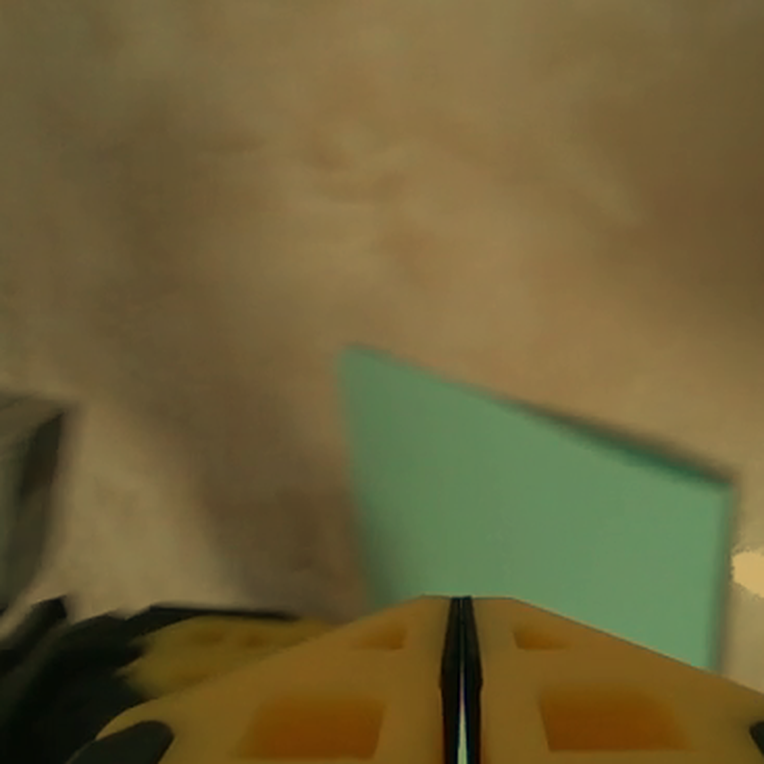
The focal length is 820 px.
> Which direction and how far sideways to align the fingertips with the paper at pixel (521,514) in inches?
Right by 0.5 inches.
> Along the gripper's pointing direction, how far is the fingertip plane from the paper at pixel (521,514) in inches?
2.2 inches.
